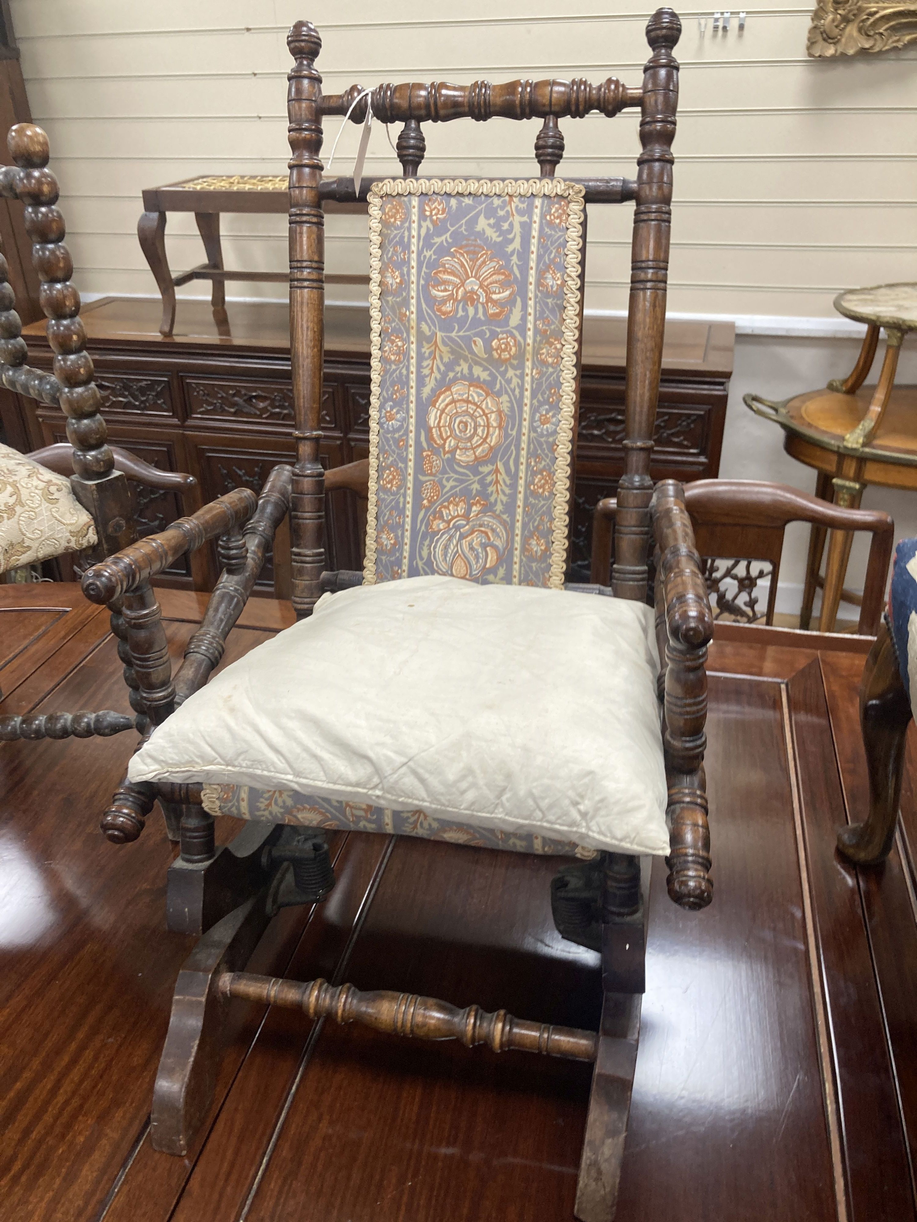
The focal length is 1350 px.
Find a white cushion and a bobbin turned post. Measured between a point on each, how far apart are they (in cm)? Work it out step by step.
White cushion: at (444, 713), depth ≈ 88.0 cm
Bobbin turned post: at (306, 314), depth ≈ 113.9 cm
Gap across the image ≈ 33.7 cm
Depth gap = 113.9 - 88.0 = 25.9 cm
Distance = sqrt(gap across the image^2 + depth gap^2) = sqrt(33.7^2 + 25.9^2) = 42.5 cm
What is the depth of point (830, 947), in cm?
101.2
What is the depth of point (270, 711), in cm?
89.5
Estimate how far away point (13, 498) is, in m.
1.12
